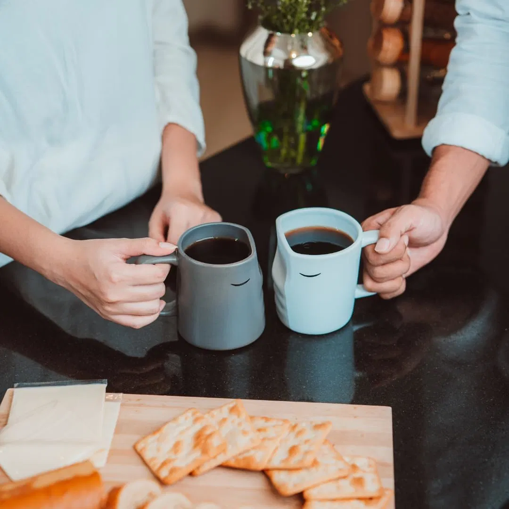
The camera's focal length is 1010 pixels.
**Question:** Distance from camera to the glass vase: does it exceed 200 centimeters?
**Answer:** no

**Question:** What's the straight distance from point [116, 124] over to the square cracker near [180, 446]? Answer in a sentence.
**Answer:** The actual distance between point [116, 124] and the square cracker near [180, 446] is close to 45.4 centimeters.

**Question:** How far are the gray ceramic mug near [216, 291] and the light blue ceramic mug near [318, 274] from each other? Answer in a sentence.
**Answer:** The real-world distance between the gray ceramic mug near [216, 291] and the light blue ceramic mug near [318, 274] is approximately 9.8 centimeters.

